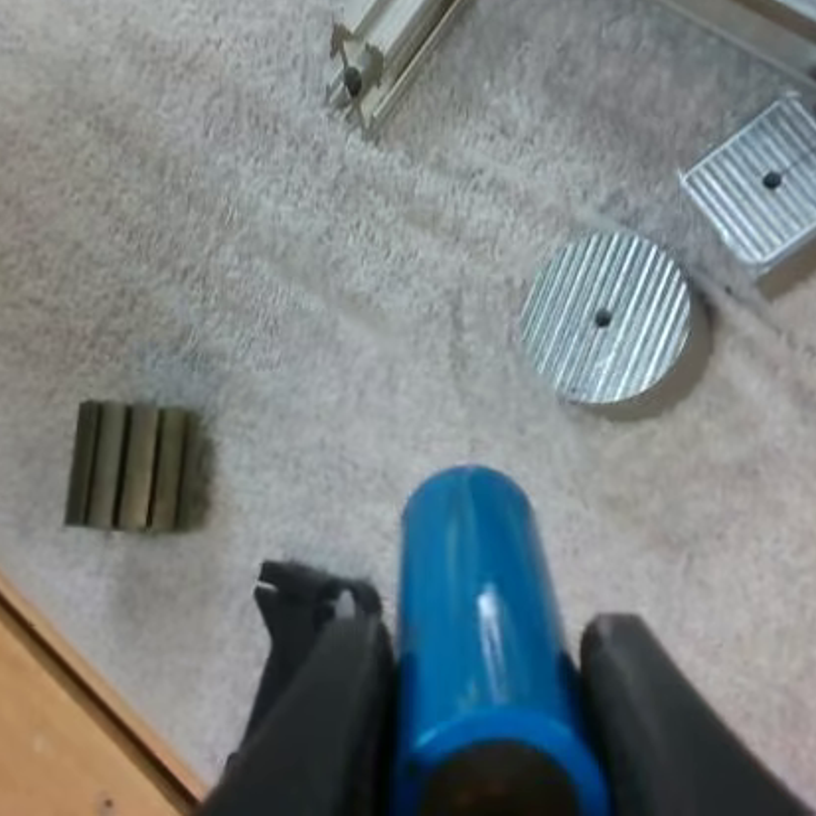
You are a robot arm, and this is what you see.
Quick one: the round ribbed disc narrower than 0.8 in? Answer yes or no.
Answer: No
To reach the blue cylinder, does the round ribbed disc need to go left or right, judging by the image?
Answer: Left
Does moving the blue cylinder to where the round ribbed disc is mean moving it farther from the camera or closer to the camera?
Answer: Farther
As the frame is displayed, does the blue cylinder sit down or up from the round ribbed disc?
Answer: Down
